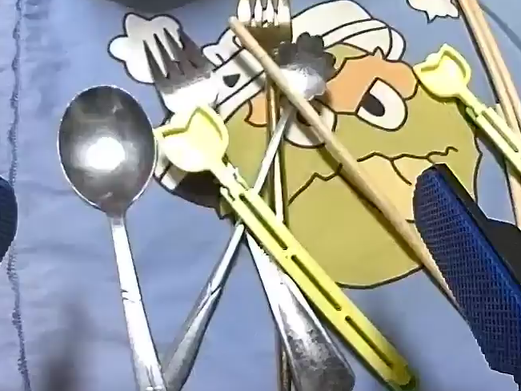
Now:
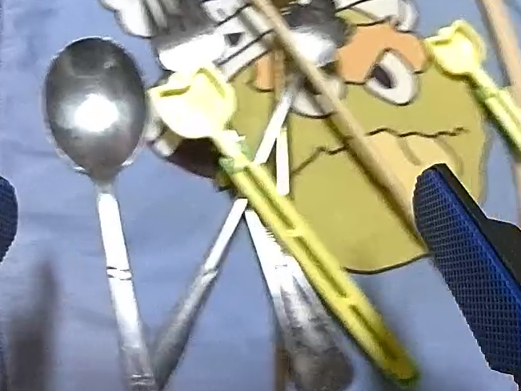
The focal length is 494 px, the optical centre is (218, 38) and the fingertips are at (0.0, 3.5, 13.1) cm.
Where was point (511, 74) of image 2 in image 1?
[500, 92]
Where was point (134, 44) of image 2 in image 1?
[140, 90]
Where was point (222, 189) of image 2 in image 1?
[224, 217]
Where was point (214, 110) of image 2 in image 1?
[211, 146]
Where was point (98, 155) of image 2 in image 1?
[110, 192]
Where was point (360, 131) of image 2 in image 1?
[350, 158]
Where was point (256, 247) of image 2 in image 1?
[258, 268]
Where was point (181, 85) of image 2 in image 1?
[180, 125]
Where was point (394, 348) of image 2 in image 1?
[390, 356]
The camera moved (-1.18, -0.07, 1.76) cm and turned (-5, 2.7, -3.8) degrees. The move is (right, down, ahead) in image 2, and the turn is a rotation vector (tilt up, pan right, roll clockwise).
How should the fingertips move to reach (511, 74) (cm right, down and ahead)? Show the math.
In image 1: (500, 92)
Lens distortion: too large to triangulate
Estimated depth ≈ 20.3 cm
Right of the camera ≈ 13.9 cm
Down from the camera ≈ 1.7 cm
Offset = (right, down, depth) − fingertips = (13.9, 1.7, 20.3) − (0.0, 3.5, 13.1) = (13.9, -1.8, 7.2) cm
Between the fingers? no
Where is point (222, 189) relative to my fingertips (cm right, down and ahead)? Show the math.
In image 1: (224, 217)
Lens distortion: small
Without the rotation = (224, 217) rotated by (5, -2.7, 3.8) degrees = (191, 169)
Parallax in x = 191 − 222 = -31 px
Pixels from centre = 191 − 218 = -27 px
Depth = (focal length × move right − pixels from centre × move ahead) / parallax = (494 × (-1.18) − (-27) × 1.76) / (-31) = (-582.92 − (-47.52)) / (-31) = -535.4 / (-31) = 17.3 cm
Right of the camera ≈ 0.2 cm
Down from the camera ≈ 5.5 cm
Offset = (right, down, depth) − fingertips = (0.2, 5.5, 17.3) − (0.0, 3.5, 13.1) = (0.2, 2.0, 4.2) cm
Between the fingers? no
